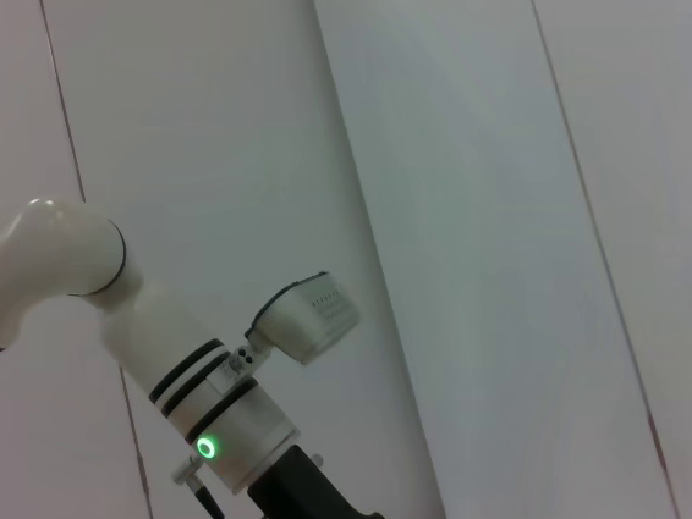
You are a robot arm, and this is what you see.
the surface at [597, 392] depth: 66.1 centimetres
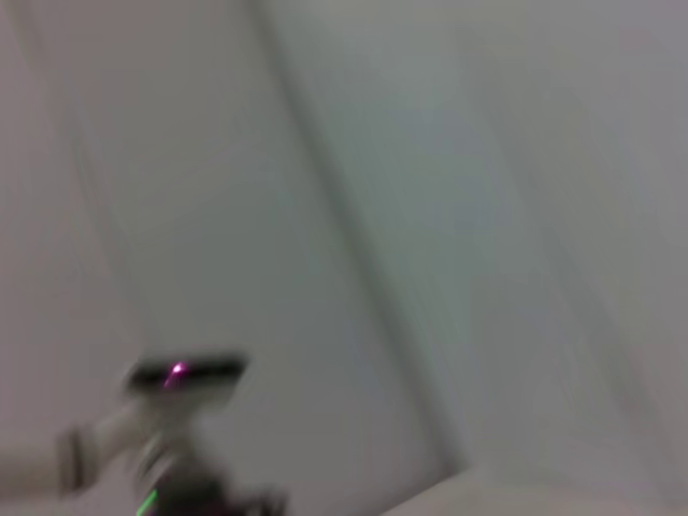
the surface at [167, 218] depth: 90.3 centimetres
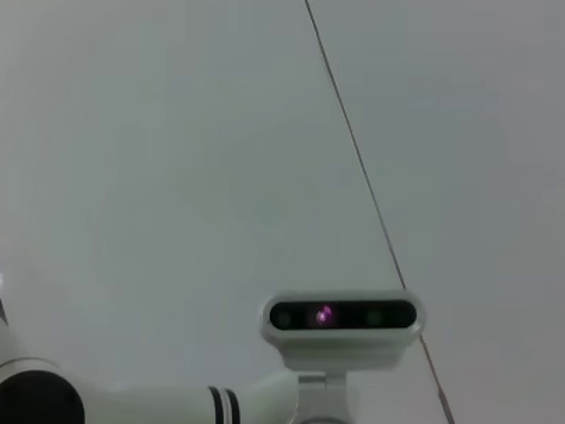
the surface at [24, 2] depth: 83.8 centimetres
